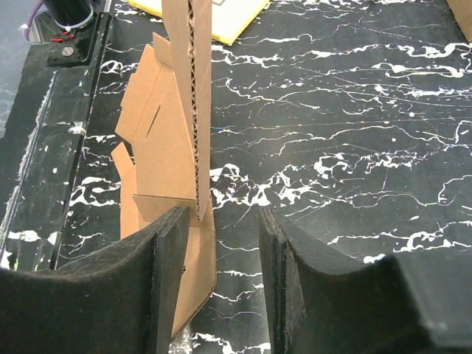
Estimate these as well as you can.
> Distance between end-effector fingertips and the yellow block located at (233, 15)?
42.1 centimeters
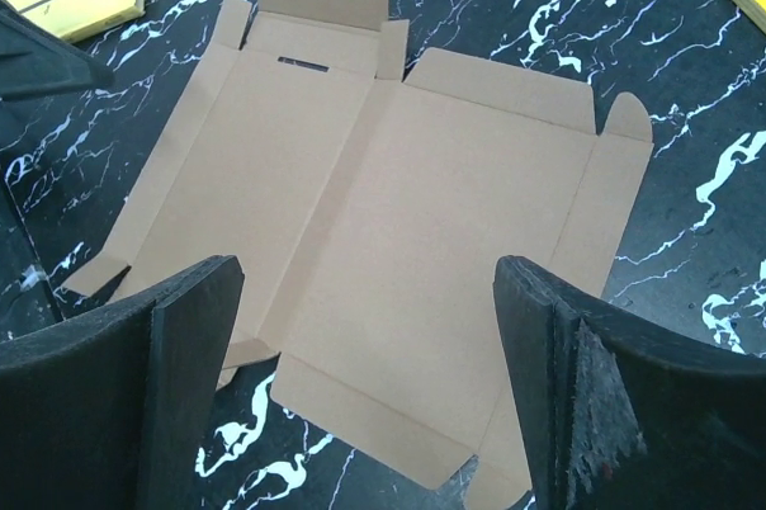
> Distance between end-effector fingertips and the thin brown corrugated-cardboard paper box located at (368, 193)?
18.6 centimeters
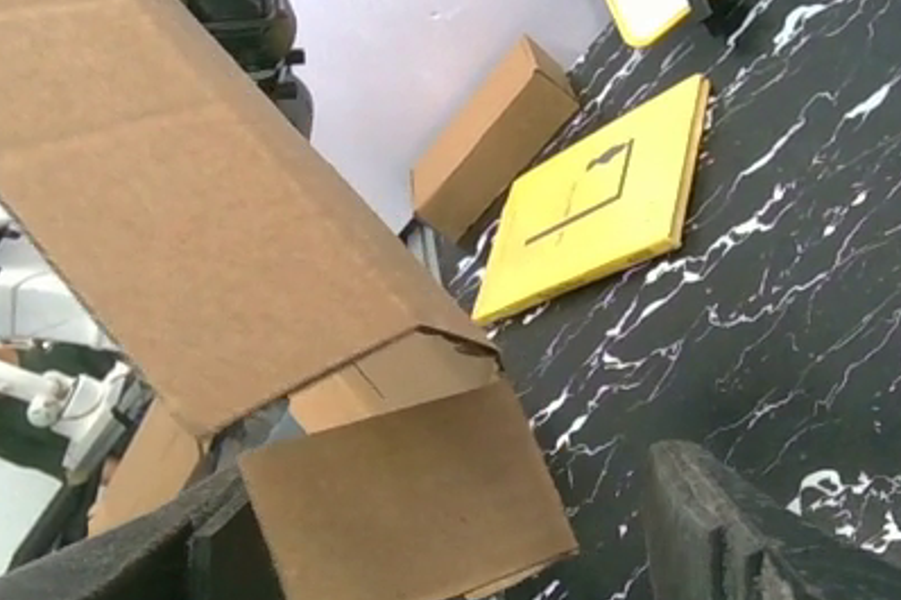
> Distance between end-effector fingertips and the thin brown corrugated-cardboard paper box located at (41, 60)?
8.6 centimeters
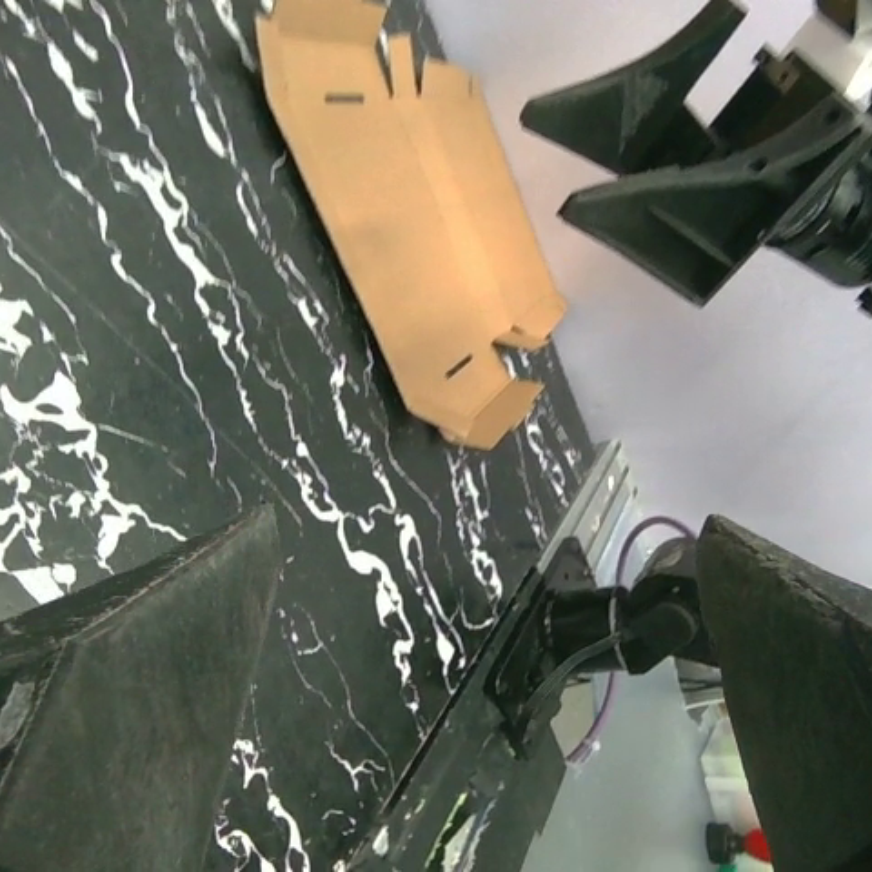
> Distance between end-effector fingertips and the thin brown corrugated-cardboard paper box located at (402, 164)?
43.7 centimeters
